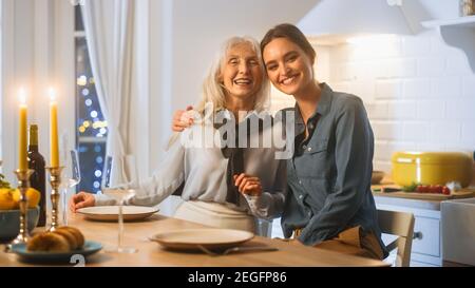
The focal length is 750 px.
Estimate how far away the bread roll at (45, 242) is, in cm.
161.8
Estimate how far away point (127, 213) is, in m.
2.31
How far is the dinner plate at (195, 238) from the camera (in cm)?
179.2
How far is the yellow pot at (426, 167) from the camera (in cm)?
341.0
